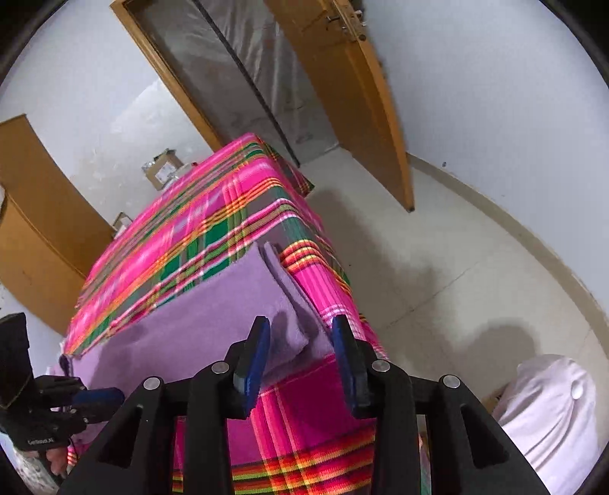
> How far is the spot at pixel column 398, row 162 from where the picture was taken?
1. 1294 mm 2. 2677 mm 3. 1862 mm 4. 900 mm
4
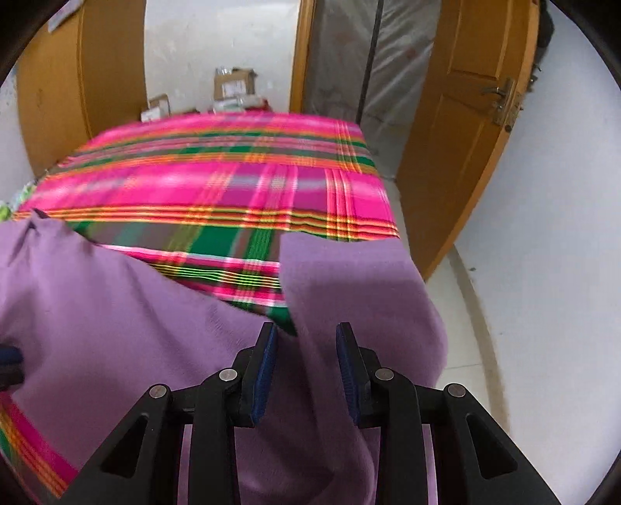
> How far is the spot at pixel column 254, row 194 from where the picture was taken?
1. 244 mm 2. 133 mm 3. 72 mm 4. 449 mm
1
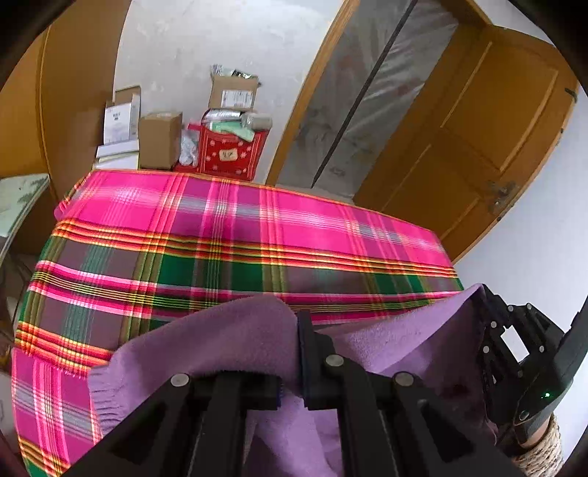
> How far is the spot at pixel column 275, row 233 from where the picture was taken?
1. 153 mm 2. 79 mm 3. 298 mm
3
